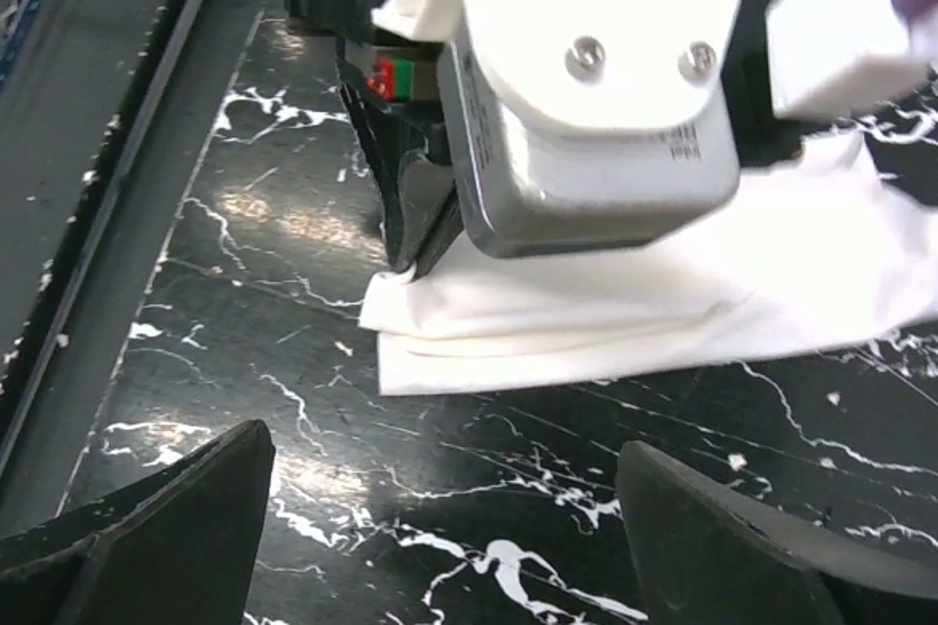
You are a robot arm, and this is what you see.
Relative to the end effector, the white cloth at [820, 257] falls on the right.
The axial distance from the jaws to the white cloth is 5 in.
